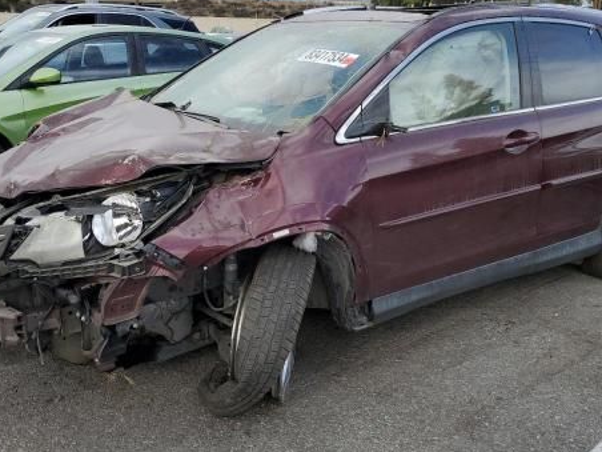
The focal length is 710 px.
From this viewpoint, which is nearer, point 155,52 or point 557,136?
point 557,136

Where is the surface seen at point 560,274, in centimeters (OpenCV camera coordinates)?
(183, 34, 498)

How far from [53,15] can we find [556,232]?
10002 mm

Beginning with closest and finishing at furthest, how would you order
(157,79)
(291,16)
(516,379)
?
1. (516,379)
2. (291,16)
3. (157,79)

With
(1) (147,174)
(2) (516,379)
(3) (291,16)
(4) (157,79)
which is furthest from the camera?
(4) (157,79)

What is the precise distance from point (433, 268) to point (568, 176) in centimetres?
115

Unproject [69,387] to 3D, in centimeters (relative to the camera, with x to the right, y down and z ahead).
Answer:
(-110, 77, 344)

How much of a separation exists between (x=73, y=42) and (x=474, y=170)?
5.20 meters

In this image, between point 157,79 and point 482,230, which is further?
point 157,79

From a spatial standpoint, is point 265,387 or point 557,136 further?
point 557,136

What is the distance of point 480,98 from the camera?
3.73 meters

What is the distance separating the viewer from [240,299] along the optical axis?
299 cm

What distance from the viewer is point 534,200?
3938 mm

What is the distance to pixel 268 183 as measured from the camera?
298 centimetres

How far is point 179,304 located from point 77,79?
5.01m

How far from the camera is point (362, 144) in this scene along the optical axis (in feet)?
10.6

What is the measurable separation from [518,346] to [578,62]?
1749mm

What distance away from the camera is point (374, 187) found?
3.23 meters

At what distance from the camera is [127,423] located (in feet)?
10.3

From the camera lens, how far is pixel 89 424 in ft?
10.3

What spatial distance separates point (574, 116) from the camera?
410 cm

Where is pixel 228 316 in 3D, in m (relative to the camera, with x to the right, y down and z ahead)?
(-0.32, 0.41, 3.21)

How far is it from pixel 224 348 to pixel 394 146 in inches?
47.7
